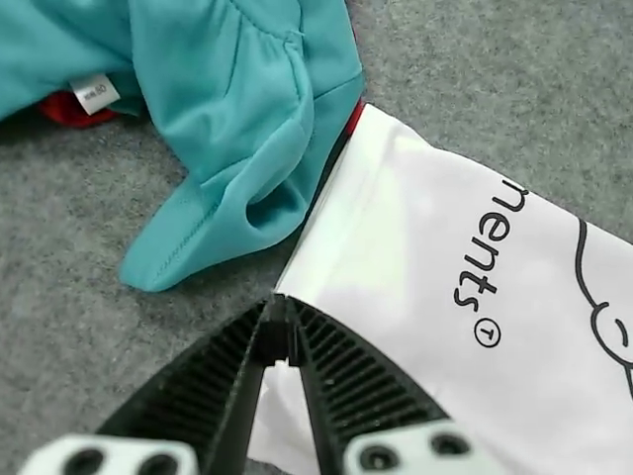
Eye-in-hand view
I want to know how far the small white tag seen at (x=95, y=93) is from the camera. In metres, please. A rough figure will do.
0.17 m

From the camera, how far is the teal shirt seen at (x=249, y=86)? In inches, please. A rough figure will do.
6 in

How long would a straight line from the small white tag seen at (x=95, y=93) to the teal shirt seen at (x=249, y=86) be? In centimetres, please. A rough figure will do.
6 cm

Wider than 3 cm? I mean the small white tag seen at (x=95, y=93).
no

